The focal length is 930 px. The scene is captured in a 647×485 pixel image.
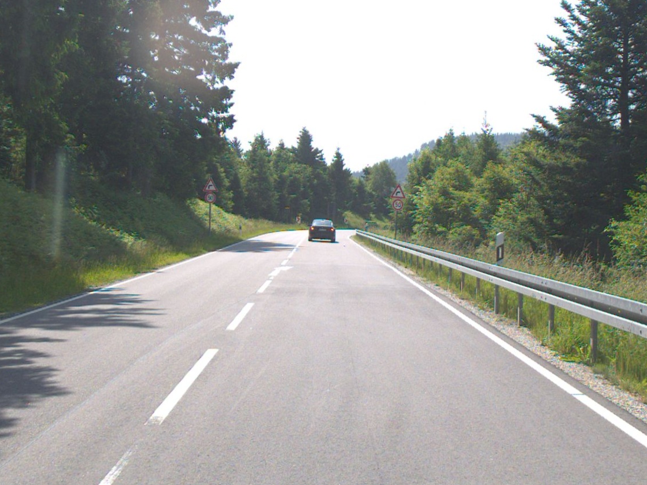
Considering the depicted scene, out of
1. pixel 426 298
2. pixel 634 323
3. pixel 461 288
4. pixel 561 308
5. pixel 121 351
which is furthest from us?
pixel 461 288

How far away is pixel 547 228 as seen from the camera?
34477mm

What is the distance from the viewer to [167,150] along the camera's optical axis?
54031mm

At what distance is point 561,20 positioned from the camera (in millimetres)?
36243

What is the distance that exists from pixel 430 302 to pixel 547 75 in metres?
21.2

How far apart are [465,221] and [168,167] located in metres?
20.0

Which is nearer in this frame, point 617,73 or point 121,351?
point 121,351

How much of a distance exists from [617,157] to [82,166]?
2539 cm

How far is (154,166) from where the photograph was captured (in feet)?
203

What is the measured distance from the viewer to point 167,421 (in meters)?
7.03

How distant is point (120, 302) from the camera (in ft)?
56.3

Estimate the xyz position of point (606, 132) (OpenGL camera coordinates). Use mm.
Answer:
(10951, 4080, -35922)

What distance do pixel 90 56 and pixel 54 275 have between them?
2242cm

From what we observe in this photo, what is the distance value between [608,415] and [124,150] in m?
47.9

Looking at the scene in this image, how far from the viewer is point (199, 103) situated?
66.7 meters

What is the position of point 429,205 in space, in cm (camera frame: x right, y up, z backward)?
(674, 224, -5932)

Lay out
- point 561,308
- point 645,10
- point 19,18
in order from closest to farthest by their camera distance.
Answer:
point 561,308
point 19,18
point 645,10

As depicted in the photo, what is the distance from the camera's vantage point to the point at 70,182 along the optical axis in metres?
45.5

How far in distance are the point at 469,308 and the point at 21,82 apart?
52.3 ft

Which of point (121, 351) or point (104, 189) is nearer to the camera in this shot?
point (121, 351)

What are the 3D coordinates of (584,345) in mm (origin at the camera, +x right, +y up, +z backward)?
(3054, -1152, -10914)

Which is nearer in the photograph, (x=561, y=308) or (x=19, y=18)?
(x=561, y=308)

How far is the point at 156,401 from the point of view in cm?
776
